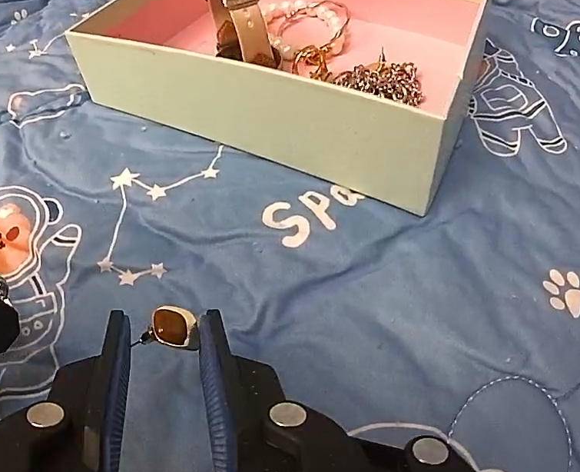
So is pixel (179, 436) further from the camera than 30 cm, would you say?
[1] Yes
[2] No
[2]
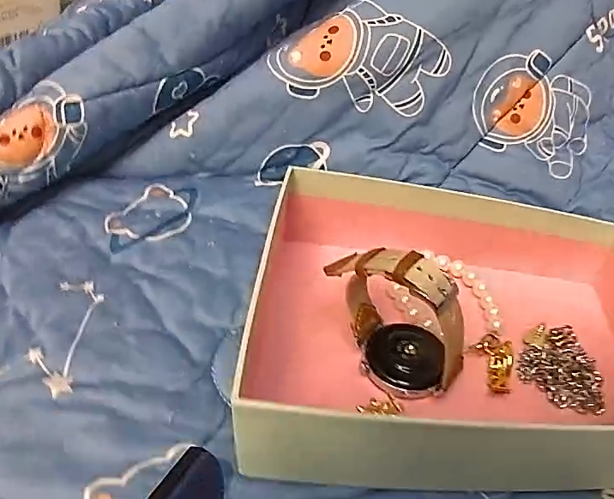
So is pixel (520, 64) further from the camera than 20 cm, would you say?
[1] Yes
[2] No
[1]
